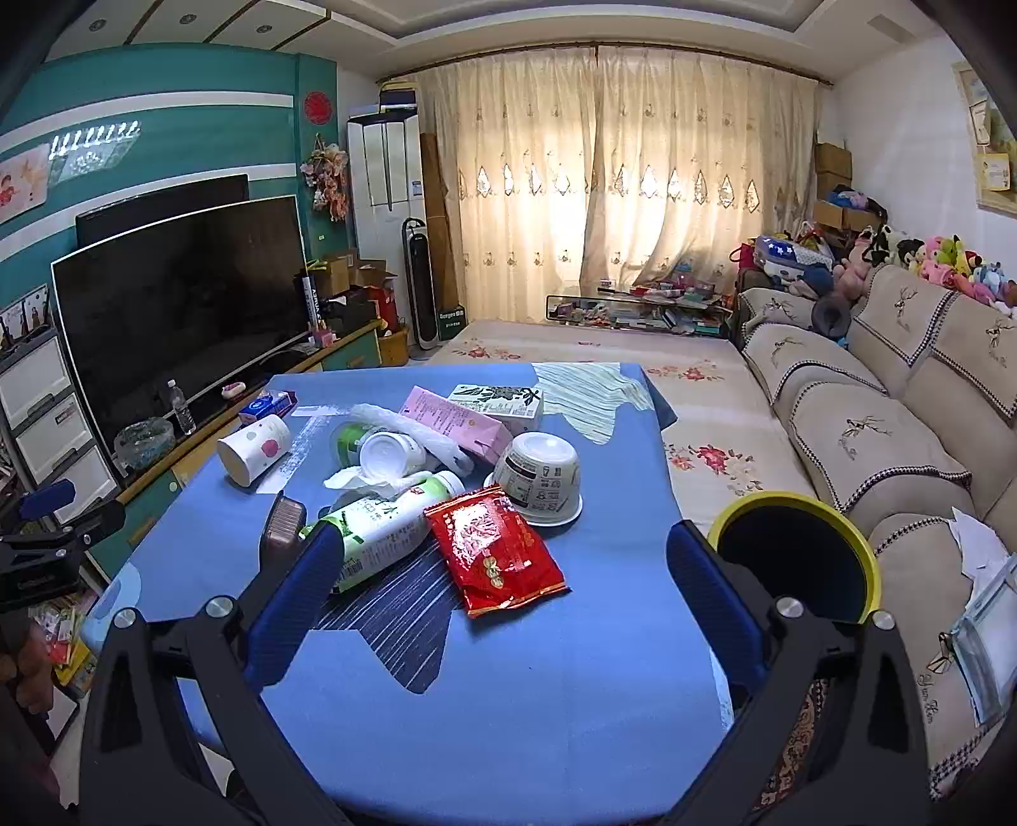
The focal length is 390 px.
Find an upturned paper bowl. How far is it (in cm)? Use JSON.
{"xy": [540, 473], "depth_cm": 31.8}
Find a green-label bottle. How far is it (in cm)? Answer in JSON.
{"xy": [382, 530], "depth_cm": 28.3}
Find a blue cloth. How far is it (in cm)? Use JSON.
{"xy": [573, 666], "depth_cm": 22.3}
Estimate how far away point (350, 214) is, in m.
2.345
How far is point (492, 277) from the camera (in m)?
2.934
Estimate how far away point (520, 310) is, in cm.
301.2
